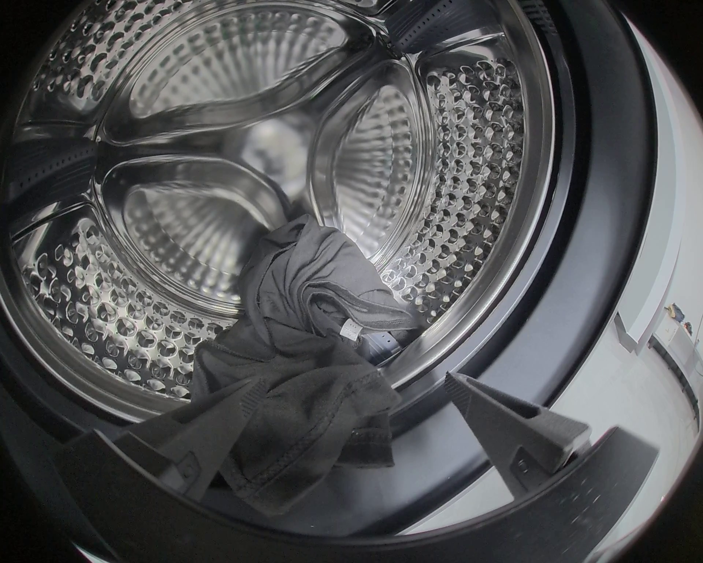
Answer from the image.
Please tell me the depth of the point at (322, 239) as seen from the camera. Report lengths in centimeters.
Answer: 22.7 cm
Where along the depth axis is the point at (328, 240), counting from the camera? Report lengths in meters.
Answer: 0.226 m
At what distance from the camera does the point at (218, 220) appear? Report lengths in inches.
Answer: 8.3 in
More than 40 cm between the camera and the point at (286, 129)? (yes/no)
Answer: No
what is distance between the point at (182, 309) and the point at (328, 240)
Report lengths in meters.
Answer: 0.219 m
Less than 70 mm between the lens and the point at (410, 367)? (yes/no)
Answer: No
